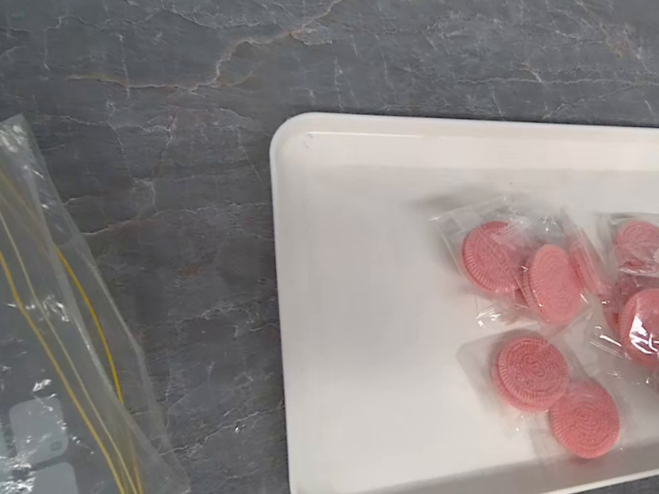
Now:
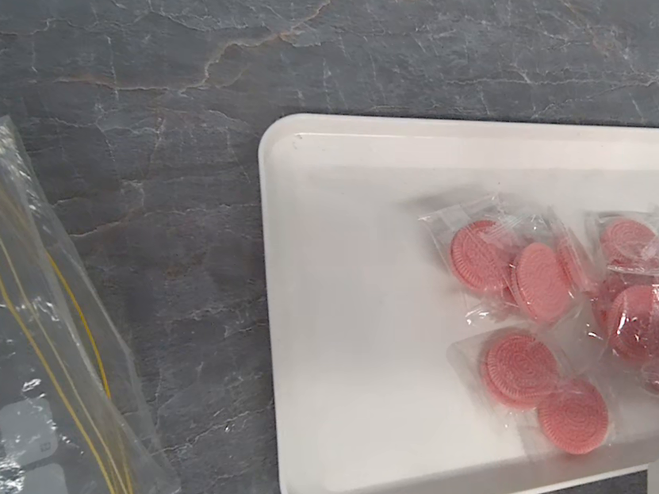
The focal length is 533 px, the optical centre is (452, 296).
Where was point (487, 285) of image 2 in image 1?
[498, 286]
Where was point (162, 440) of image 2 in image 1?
[172, 440]
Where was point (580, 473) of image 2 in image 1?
[592, 478]
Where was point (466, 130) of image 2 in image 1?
[478, 130]
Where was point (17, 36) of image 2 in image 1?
[29, 34]
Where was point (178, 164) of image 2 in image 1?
[189, 163]
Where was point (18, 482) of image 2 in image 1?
[28, 482]
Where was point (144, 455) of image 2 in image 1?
[154, 455]
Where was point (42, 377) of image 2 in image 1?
[52, 377]
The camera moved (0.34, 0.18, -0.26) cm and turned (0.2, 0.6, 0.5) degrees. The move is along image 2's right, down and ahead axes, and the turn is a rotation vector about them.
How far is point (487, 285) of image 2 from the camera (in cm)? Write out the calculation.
In image 1: (498, 286)
Lens distortion: small
Corrected for the turn = (498, 286) rotated by (-0.2, -0.6, -0.5) degrees = (492, 287)
Shift in x = 492 - 487 = 5 px, too small to triangulate
Estimated depth: about 31.3 cm
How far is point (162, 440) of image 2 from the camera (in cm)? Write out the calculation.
In image 1: (172, 440)
Lens distortion: small, but non-square pixels can throw off triangulation
Estimated depth: about 26.4 cm
